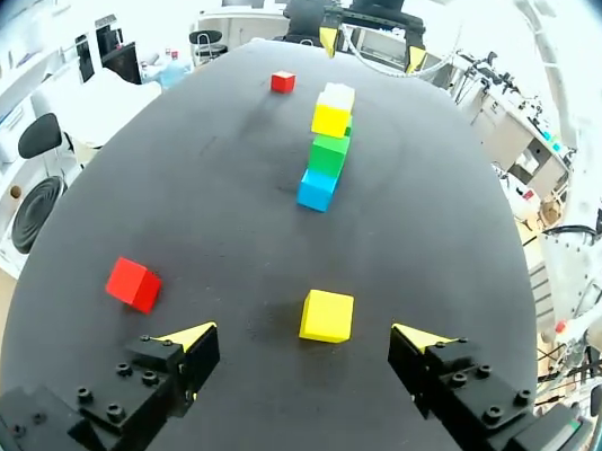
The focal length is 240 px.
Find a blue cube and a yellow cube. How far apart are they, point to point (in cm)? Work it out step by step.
Blue cube: at (316, 191), depth ≈ 21.1 cm
Yellow cube: at (328, 311), depth ≈ 15.1 cm
Gap across the image ≈ 9.2 cm
Depth gap = 21.1 - 15.1 = 6.0 cm
Distance = √(gap across the image² + depth gap²) = √(9.2² + 6.0²) = 11.0 cm
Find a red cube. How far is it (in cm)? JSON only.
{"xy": [132, 283], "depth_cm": 13.8}
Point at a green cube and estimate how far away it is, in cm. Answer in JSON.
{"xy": [328, 153], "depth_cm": 19.6}
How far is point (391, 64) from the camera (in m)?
1.982
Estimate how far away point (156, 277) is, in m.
0.160
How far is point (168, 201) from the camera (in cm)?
21.3
